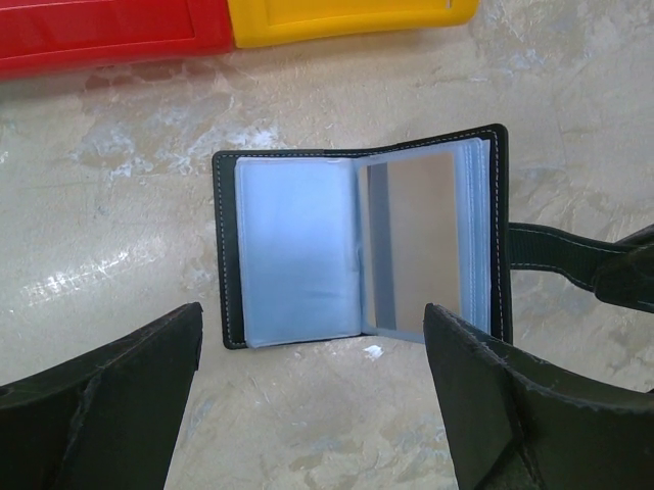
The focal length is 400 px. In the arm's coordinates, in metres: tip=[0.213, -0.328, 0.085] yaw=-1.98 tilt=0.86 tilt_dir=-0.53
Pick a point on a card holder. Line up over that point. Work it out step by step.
Card holder: pixel (341, 240)
Going straight down, the gripper lands at: (300, 296)
Error right in the image ≈ 0.022 m
Error up in the image ≈ 0.029 m
Image right, in the arm's axes = (cos(yaw), sin(yaw)) = (cos(-1.98), sin(-1.98)) = (-0.398, -0.917)
Image up, in the arm's axes = (-sin(yaw), cos(yaw)) = (0.917, -0.398)
Move = error right × image right + error up × image up = 0.022 × (-0.398, -0.917) + 0.029 × (0.917, -0.398) = (0.018, -0.032) m
Target = tip + move = (0.213, -0.328) + (0.018, -0.032) = (0.231, -0.360) m
Distance to move = √(0.018² + (-0.032)²) = 0.037 m
Lined up already (within 0.02 m)? 0.037 ≥ 0.02, so no
